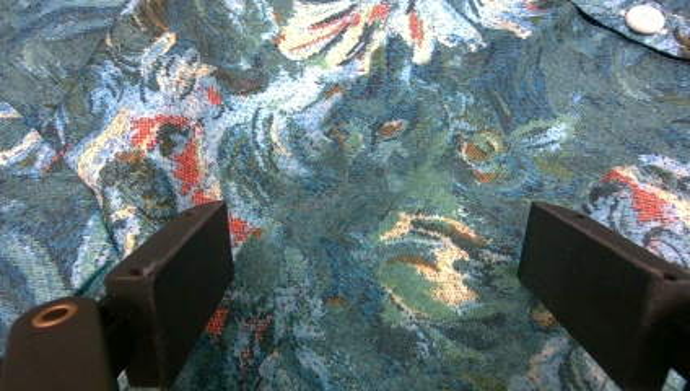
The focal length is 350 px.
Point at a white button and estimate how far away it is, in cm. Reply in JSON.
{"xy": [645, 18], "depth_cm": 13.3}
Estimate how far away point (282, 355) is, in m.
0.085
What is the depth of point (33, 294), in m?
0.091
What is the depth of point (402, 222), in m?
0.104
